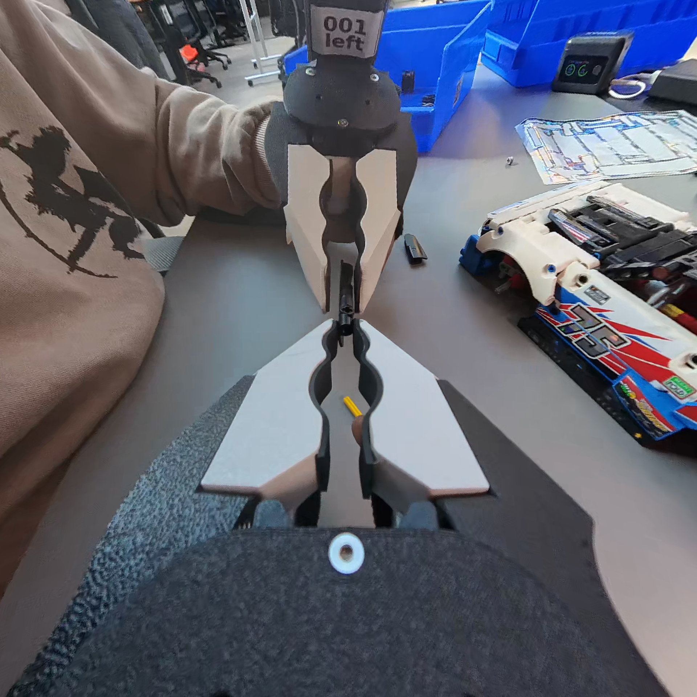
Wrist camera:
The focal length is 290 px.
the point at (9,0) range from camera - 0.207 m
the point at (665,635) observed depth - 0.117 m
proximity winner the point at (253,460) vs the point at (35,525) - the point at (253,460)
